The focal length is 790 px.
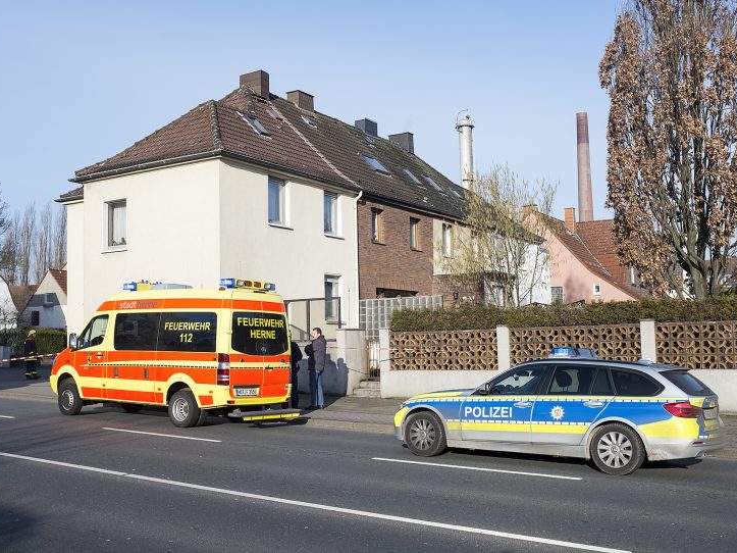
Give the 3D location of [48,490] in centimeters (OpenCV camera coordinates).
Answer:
(-347, 232, 853)

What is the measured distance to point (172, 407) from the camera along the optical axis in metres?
14.9

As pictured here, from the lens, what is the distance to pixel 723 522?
725cm

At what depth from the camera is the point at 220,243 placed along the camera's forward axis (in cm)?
2205

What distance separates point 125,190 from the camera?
81.1 feet

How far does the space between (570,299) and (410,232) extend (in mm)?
19367

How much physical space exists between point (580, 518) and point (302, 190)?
19216 millimetres

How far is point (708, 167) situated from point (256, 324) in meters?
11.6

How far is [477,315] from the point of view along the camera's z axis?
18.7m

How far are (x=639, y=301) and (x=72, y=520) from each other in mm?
12672

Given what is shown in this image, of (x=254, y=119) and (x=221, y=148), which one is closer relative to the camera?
(x=221, y=148)

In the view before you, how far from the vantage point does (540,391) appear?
1059 cm

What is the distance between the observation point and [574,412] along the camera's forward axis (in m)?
10.2

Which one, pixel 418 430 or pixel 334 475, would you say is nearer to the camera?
pixel 334 475

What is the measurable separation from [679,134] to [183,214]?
1351 cm

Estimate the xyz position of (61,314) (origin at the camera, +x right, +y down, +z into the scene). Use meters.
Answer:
(-23.83, 2.97, 61.10)

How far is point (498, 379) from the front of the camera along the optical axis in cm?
1101

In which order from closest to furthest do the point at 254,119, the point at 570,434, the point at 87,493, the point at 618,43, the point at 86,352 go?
the point at 87,493, the point at 570,434, the point at 86,352, the point at 618,43, the point at 254,119

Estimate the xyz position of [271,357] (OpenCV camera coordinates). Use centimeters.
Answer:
(-187, 157, 1531)

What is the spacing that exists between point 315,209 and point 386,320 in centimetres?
429

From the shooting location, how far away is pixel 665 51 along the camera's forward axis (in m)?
19.8

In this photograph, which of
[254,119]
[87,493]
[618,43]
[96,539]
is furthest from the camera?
[254,119]

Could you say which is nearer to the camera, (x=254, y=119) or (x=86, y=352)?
(x=86, y=352)
